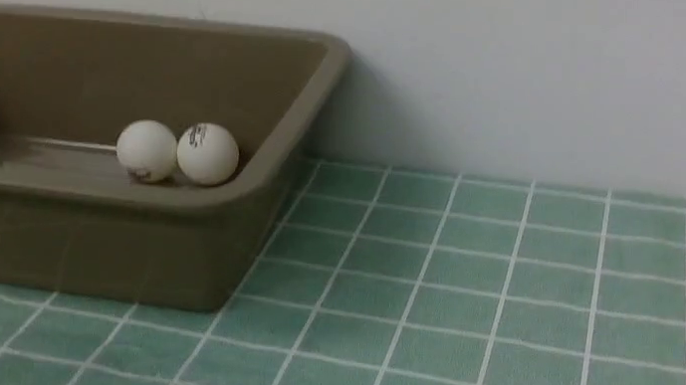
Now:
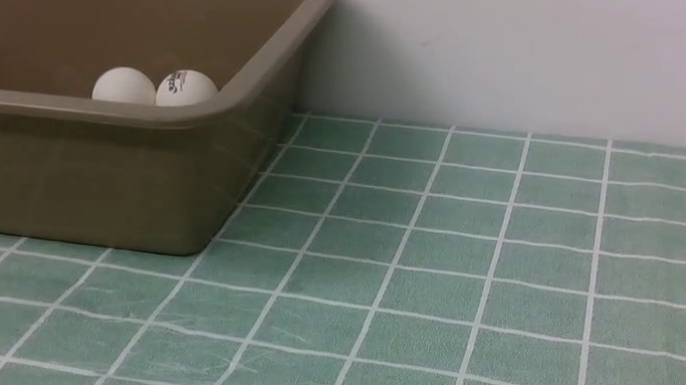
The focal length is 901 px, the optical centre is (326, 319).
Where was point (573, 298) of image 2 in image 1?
[571, 360]
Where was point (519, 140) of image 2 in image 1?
[523, 191]
